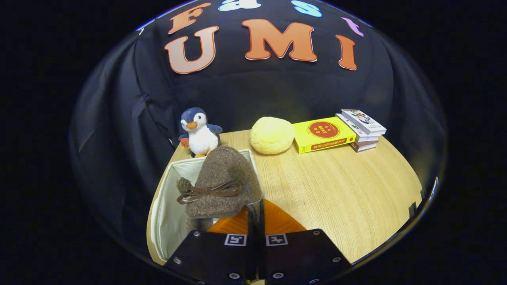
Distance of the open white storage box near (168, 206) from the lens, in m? 0.185
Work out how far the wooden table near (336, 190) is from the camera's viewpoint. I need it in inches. 12.6
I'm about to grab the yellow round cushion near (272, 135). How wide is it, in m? 0.159
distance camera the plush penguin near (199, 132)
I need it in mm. 442
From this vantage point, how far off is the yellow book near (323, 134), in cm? 47.3
